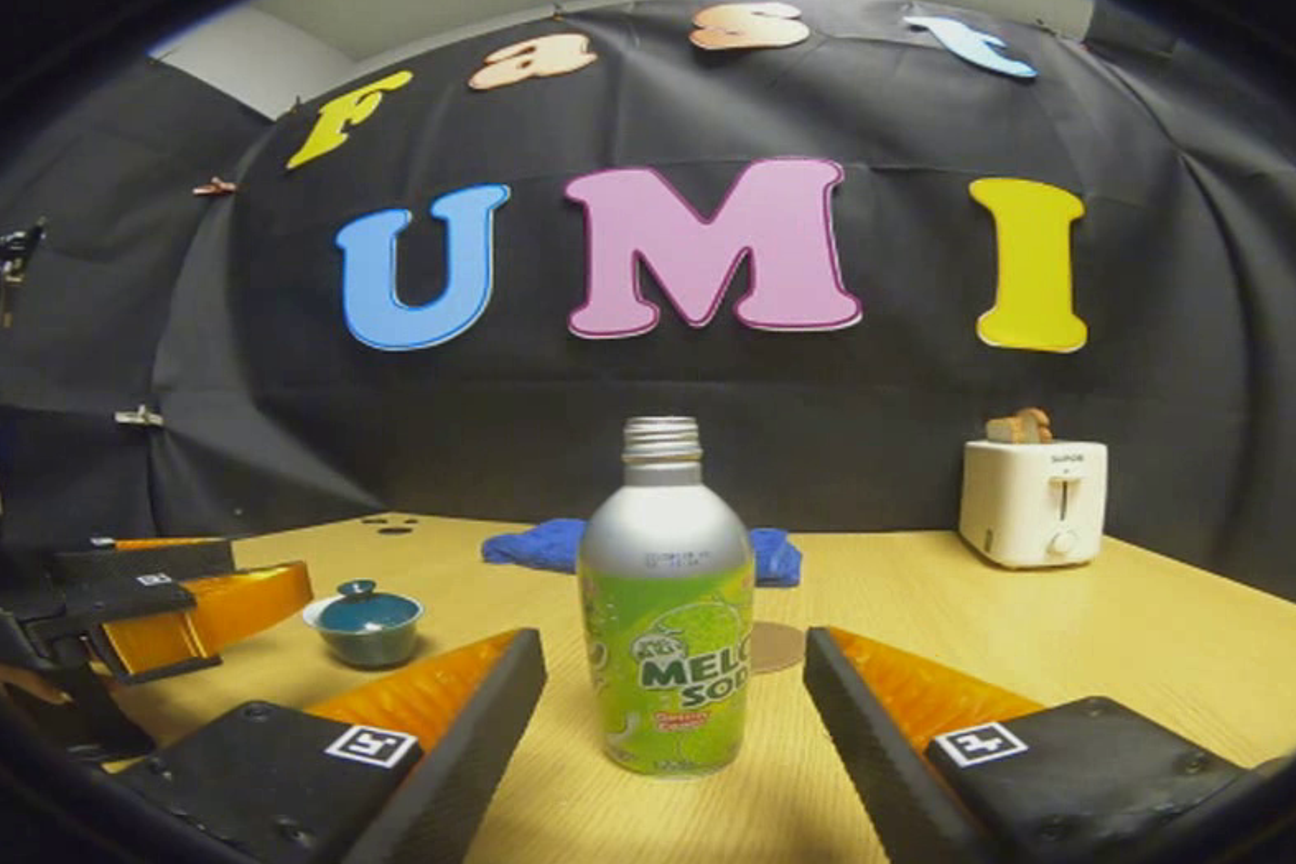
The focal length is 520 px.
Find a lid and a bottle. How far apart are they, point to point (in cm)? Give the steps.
Lid: pixel (361, 611), depth ≈ 29.1 cm
Bottle: pixel (667, 545), depth ≈ 17.3 cm
Difference in the image plane ≈ 22.7 cm
Depth difference = 29.1 − 17.3 = 11.8 cm
Total distance = √(difference in the image plane² + depth difference²) = √(22.7² + 11.8²) = 25.6 cm
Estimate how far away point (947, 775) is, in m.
0.066
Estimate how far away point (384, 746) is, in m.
0.072
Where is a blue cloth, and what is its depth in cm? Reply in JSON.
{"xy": [544, 545], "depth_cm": 59.2}
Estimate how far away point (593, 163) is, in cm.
63.7
